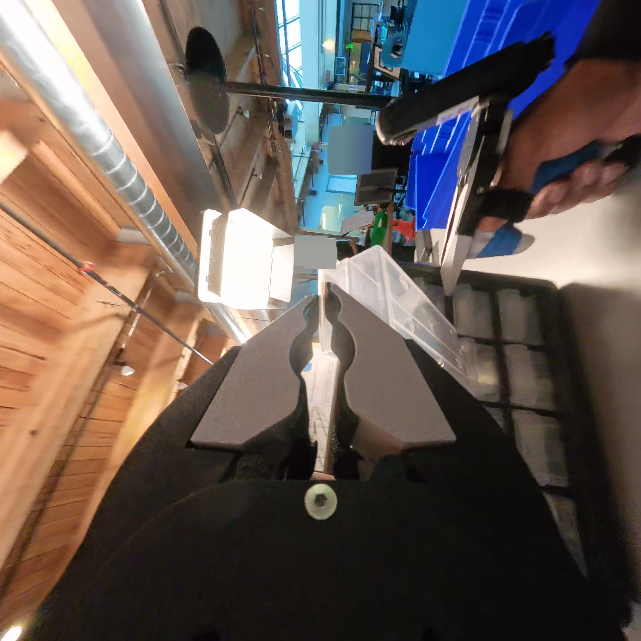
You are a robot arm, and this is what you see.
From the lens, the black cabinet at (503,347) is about 10.2 in away.
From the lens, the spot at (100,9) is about 58.2 in away.
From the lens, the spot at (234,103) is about 187.9 in away.
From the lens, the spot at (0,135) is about 58.9 in away.
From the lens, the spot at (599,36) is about 7.0 in away.
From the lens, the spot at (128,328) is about 121.4 in away.
